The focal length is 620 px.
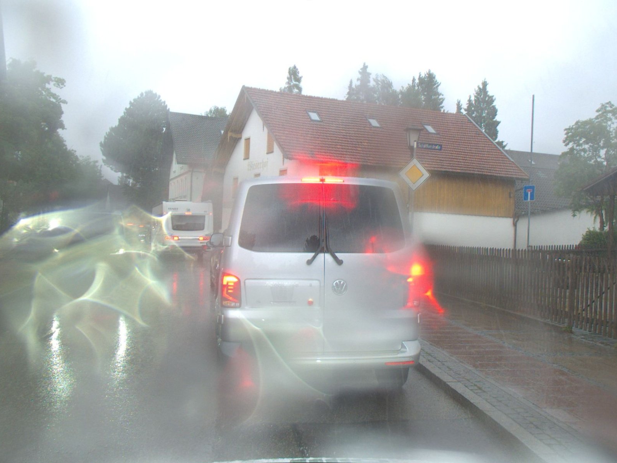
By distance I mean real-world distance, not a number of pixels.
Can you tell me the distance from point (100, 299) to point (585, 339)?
11808 millimetres

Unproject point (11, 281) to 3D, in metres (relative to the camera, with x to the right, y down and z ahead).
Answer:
(-7.40, 1.18, 15.51)

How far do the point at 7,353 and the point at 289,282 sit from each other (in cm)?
415

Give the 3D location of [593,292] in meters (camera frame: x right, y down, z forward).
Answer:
(3.88, 0.79, 8.51)

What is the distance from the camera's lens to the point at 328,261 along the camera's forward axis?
17.3 feet

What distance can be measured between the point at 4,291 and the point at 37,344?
6303mm

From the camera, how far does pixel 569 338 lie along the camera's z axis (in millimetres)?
8513

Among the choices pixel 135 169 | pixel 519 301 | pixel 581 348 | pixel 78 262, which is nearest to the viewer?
pixel 581 348

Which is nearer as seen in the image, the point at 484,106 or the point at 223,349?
the point at 223,349

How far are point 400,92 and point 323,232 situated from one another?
417 inches

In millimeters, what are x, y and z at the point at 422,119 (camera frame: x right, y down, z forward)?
(7347, -6852, 40009)

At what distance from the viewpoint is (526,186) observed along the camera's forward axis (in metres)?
25.1

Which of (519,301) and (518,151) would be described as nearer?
(519,301)

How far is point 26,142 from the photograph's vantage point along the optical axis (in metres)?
29.4

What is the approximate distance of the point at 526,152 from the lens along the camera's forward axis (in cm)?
2494

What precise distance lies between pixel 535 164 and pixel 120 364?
70.6ft

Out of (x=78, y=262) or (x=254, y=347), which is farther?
(x=78, y=262)

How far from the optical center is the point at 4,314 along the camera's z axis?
10834mm

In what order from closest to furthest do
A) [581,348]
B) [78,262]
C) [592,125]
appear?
[581,348] < [78,262] < [592,125]

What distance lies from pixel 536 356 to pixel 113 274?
38.9ft

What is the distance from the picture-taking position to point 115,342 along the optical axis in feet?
27.2

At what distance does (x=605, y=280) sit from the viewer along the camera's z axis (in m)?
8.20

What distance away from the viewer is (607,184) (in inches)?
879
